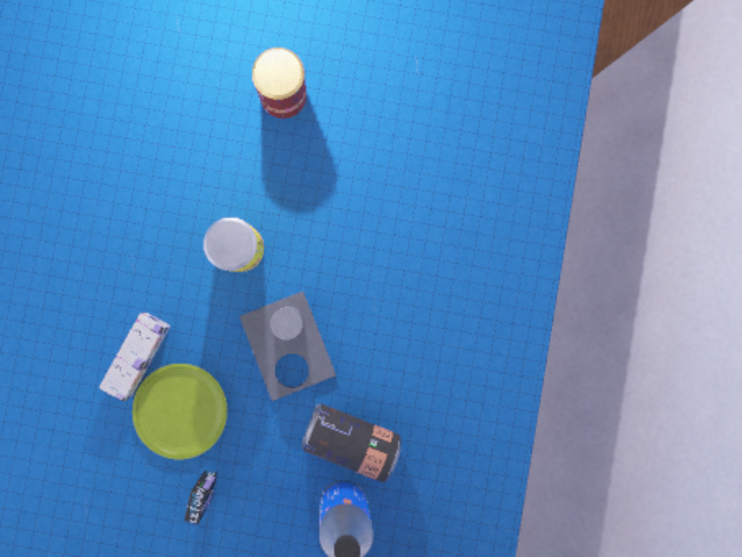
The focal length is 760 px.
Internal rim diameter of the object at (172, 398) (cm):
12.1
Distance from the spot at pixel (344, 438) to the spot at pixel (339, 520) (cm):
11.4
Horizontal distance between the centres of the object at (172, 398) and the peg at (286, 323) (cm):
19.3
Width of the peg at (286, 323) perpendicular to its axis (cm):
4.2
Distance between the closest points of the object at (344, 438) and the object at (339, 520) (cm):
2.2
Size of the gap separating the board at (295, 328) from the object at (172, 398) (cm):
5.8
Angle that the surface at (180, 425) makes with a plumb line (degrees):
90
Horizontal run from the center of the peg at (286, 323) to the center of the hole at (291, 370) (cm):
6.8
